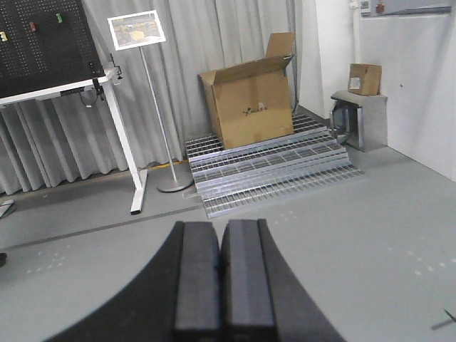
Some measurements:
1. Which side of the image, right or left, is nearer to the small box @ (365, 80)?
right
2. If this picture were projected onto a screen, which side would the small box @ (365, 80) be on for the audience in front: left or right?
right
